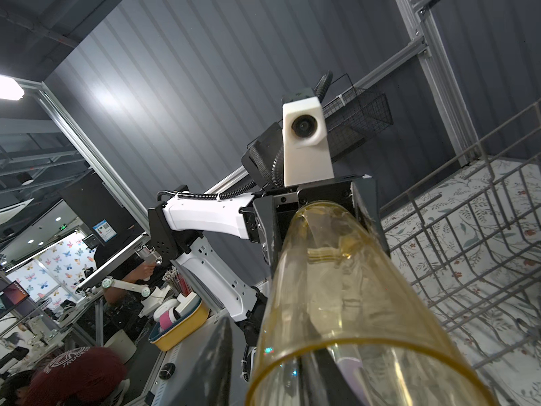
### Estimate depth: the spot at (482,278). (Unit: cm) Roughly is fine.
44 cm.

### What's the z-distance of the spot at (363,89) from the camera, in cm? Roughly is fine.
69 cm.

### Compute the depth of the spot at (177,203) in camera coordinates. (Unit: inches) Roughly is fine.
17 in.

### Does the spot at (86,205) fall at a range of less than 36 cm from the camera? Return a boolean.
False

